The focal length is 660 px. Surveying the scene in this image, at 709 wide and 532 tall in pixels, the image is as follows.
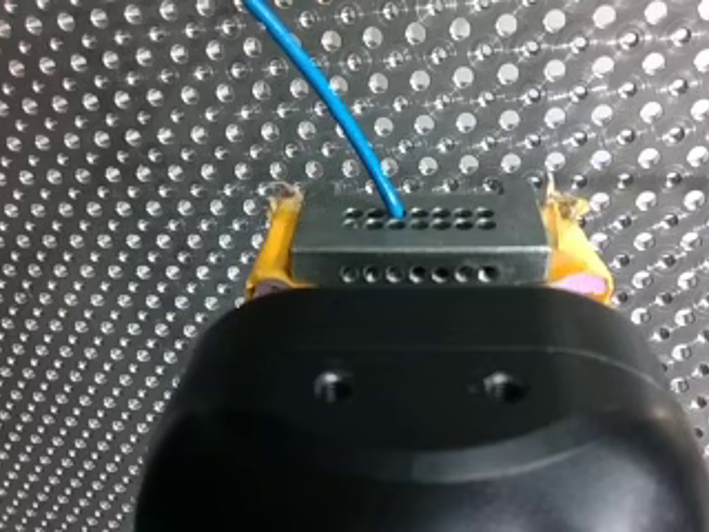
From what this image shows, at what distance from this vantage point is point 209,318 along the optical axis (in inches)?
16.18

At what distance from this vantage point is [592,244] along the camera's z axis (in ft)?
1.035

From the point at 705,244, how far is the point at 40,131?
353mm

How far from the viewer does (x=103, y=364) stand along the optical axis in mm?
456

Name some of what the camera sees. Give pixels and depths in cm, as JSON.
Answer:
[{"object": "grey perforated metal connector", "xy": [417, 260], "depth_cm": 11.7}]

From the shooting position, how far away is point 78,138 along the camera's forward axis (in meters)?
0.382

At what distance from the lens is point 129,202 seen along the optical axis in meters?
0.388

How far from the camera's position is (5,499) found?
566mm

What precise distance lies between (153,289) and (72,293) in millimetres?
62

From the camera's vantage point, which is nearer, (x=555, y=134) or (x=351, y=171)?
(x=555, y=134)

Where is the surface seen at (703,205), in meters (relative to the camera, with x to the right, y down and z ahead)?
(0.157, -0.027, 0.290)

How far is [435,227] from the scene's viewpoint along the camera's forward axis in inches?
4.85

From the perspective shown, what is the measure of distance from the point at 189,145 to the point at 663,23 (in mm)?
235

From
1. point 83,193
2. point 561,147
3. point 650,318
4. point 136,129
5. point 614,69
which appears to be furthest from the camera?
point 83,193

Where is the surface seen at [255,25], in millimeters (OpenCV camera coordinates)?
(-46, -113, 318)

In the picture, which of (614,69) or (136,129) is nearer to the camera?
(614,69)

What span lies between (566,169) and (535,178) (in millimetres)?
15

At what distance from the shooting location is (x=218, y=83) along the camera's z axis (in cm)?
33.7
